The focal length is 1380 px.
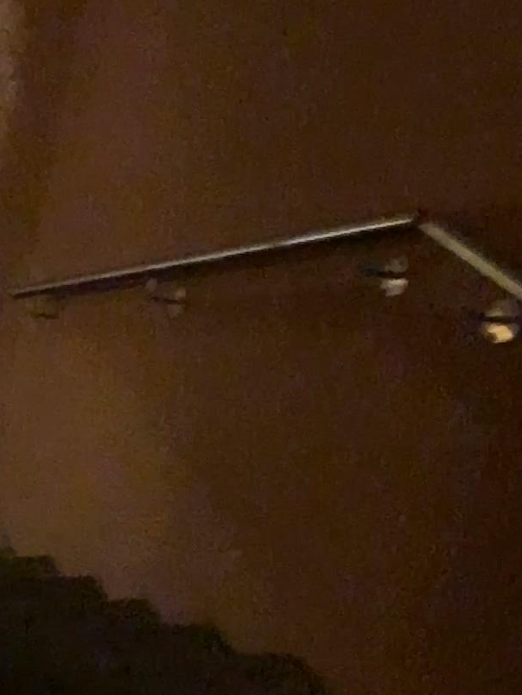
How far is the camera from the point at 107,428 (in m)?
3.50

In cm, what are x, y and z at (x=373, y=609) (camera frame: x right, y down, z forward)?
(19, 44, 233)

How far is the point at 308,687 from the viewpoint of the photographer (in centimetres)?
250

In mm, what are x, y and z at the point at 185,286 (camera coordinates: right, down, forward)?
(-170, -138, 3115)

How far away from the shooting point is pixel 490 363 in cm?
210

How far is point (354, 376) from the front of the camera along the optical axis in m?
2.46

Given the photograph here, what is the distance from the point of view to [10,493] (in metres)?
4.15

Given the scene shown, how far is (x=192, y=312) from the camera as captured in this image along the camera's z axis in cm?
310

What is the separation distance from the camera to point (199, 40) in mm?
3183

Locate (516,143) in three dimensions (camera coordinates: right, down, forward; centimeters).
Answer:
(38, -30, 209)

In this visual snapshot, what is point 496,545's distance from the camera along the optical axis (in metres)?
2.05

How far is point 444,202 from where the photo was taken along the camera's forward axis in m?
2.26
